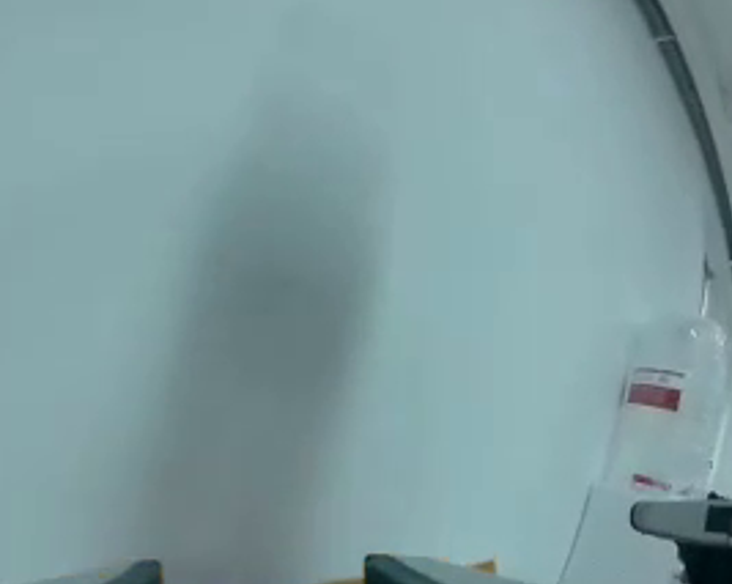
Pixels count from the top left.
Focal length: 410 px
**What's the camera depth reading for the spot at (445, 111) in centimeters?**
58.9 cm

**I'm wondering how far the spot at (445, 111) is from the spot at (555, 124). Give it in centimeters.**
36.6 cm

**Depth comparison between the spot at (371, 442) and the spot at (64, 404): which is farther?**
the spot at (371, 442)

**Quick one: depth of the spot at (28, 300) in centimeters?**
25.3 cm

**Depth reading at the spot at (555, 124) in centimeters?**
82.4 cm

